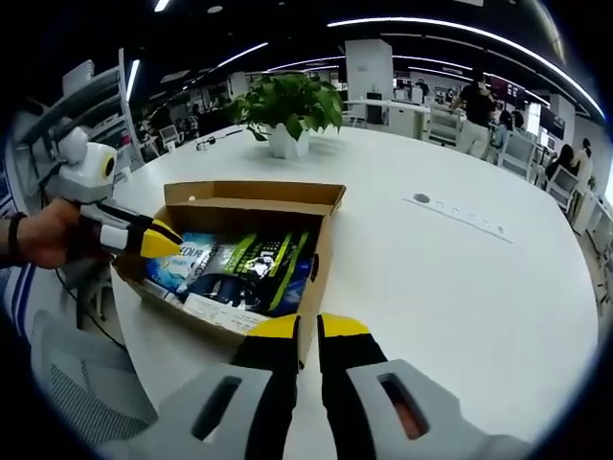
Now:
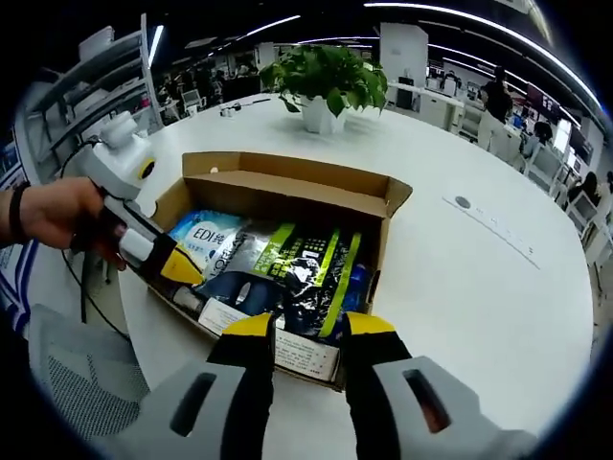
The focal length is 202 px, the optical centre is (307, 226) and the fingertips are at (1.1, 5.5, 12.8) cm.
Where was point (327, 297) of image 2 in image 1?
[278, 283]
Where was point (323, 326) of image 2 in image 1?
[272, 302]
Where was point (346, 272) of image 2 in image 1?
[293, 262]
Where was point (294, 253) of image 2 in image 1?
[254, 254]
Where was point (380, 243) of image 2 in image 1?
[319, 235]
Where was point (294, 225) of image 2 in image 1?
[256, 234]
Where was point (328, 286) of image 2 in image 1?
[279, 275]
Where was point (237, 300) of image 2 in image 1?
[211, 294]
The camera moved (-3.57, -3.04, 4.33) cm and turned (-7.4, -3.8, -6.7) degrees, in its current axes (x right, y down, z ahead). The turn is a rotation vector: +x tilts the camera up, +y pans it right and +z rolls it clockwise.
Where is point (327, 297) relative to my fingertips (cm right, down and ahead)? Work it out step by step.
Same point in image 1: (278, 283)
Lens distortion: small
Without the rotation = (278, 283) rotated by (7.4, 3.8, 6.7) degrees = (287, 253)
Disparity in y = 253 - 297 = -44 px
Pixels from centre = 253 - 226 = 27 px
Depth = (focal length × move down - pixels from centre × move ahead) / disparity = (202 × (-3.04) - 27 × 4.33) / (-44) = (-614.08 - 116.91) / (-44) = -730.99 / (-44) = 16.6 cm
Right of the camera ≈ 1.7 cm
Down from the camera ≈ 6.1 cm
From the fingertips = (right, down, depth) - fingertips = (1.7, 6.1, 16.6) - (1.1, 5.5, 12.8) = (0.6, 0.6, 3.8) cm
Would the fingertips close on that exact spot? no
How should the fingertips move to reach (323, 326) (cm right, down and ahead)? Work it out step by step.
Same point in image 1: (272, 302)
Lens distortion: too large to triangulate
Depth by eye ≈ 13.9 cm
Right of the camera ≈ 1.2 cm
Down from the camera ≈ 7.5 cm
From the fingertips = (right, down, depth) - fingertips = (1.2, 7.5, 13.9) - (1.1, 5.5, 12.8) = (0.1, 2.0, 1.1) cm
Would the fingertips close on that exact spot? no
